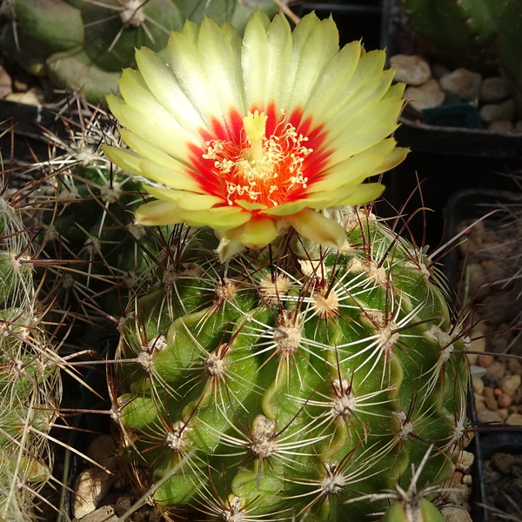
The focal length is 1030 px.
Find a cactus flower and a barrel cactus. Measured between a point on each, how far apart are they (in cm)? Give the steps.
Cactus flower: pixel (256, 129), depth ≈ 16.5 cm
Barrel cactus: pixel (291, 376), depth ≈ 16.2 cm
Difference in the image plane ≈ 4.0 cm
Depth difference = 16.5 - 16.2 = 0.3 cm
Total distance = √(difference in the image plane² + depth difference²) = √(4.0² + 0.3²) = 4.0 cm
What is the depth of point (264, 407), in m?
0.160
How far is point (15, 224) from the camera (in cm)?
18.9
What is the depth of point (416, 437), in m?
0.166
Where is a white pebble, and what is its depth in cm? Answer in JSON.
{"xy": [462, 83], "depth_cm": 29.0}
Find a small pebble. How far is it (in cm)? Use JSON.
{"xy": [90, 490], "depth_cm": 19.6}
